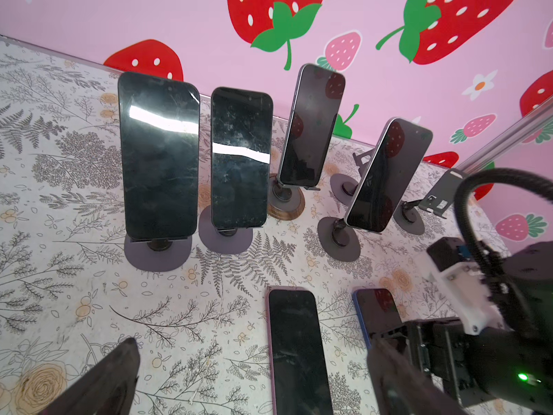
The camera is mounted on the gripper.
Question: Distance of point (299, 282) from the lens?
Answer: 0.344 m.

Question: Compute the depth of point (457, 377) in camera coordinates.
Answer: 0.225 m.

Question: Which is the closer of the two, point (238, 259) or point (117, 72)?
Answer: Point (238, 259).

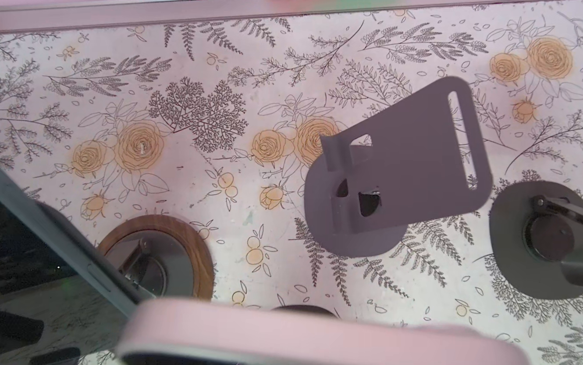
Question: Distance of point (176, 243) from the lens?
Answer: 0.223 m.

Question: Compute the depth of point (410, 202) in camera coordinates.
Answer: 0.141 m.

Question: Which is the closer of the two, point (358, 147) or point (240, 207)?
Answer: Point (358, 147).

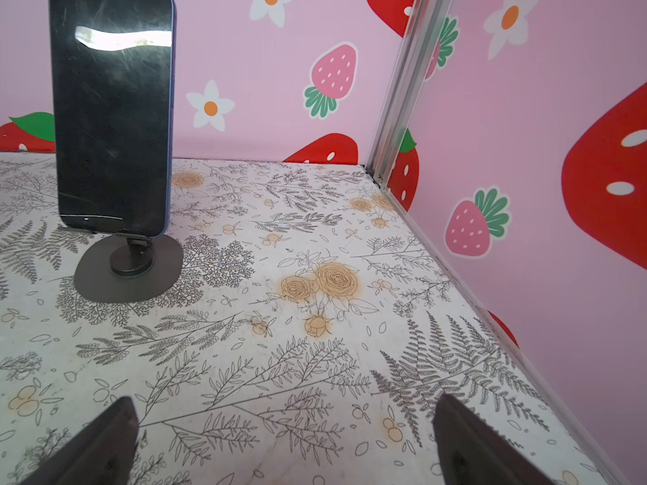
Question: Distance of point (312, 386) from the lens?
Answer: 0.206 m.

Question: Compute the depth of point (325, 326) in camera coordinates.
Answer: 0.244 m.

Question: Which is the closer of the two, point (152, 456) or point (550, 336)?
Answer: Point (152, 456).

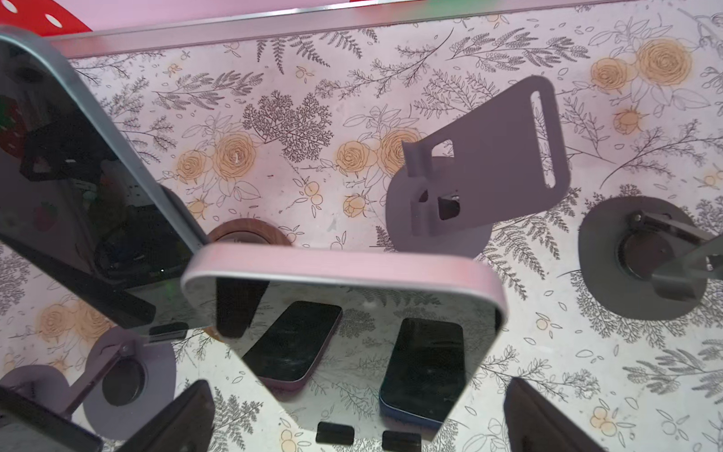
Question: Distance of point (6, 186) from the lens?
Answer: 0.109 m.

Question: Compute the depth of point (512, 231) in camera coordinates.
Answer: 0.233 m.

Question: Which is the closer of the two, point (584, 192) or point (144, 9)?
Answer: Point (584, 192).

